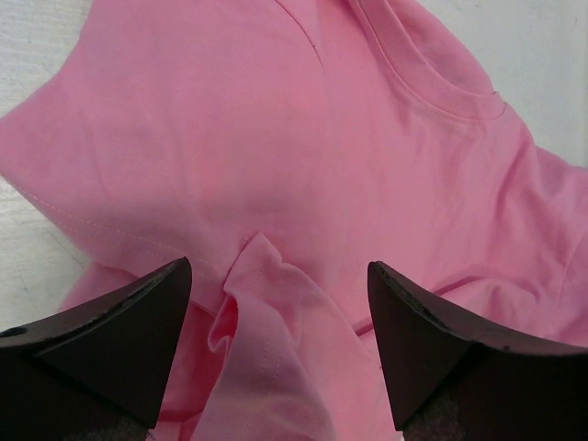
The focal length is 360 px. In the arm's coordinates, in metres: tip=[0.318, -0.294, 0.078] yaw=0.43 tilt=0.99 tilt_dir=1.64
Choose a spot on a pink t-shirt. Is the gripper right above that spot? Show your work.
Pink t-shirt: pixel (282, 142)
Spot straight below the gripper: (237, 257)
Error right in the picture ~ 0.027 m
Error up in the picture ~ 0.066 m
Picture right, in the arm's axes = (cos(yaw), sin(yaw)) = (cos(0.43), sin(0.43)) = (0.909, 0.417)
Picture up, in the arm's axes = (-sin(yaw), cos(yaw)) = (-0.417, 0.909)
Move = error right * picture right + error up * picture up = 0.027 * (0.909, 0.417) + 0.066 * (-0.417, 0.909) = (-0.003, 0.071) m
Goal = tip + move = (0.318, -0.294) + (-0.003, 0.071) = (0.315, -0.223) m
Length of the move = sqrt((-0.003)**2 + 0.071**2) = 0.071 m
Lined up (within 0.02 m)? 0.071 >= 0.02, so no
